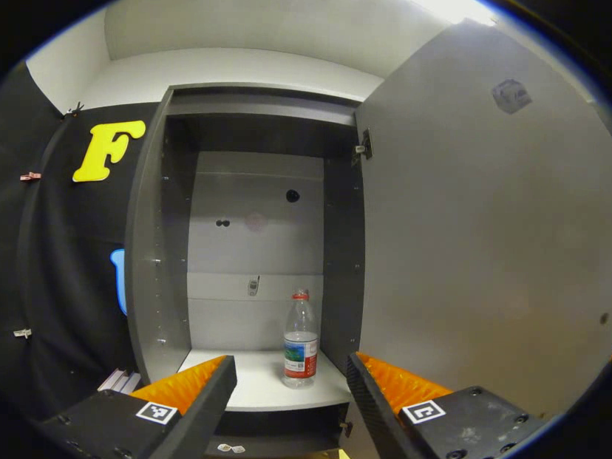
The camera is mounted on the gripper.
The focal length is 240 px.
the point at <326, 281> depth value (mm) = 599
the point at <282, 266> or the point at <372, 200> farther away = point at <282, 266>
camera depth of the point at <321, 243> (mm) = 651
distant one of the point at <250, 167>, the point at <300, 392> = point at <250, 167>
